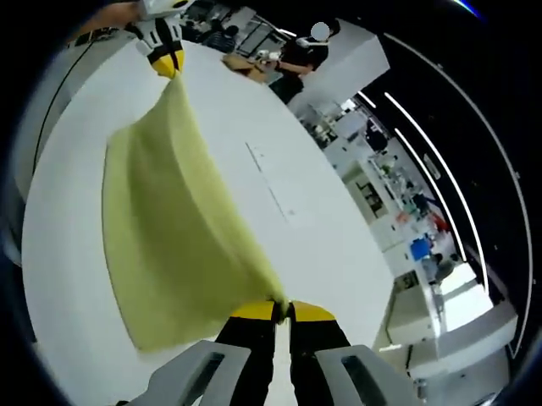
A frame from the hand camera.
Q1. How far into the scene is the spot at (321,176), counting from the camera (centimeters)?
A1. 75.8cm

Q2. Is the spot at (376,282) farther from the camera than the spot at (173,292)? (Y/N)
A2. Y

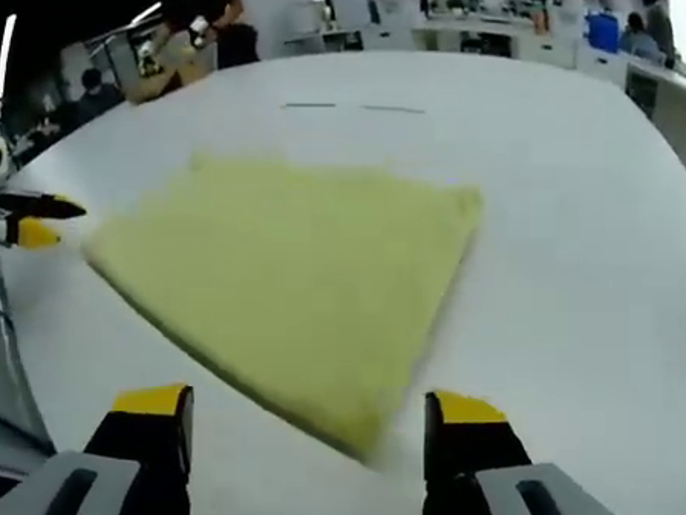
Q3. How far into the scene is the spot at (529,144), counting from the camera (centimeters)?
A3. 34.3cm

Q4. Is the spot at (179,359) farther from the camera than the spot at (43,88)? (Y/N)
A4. N

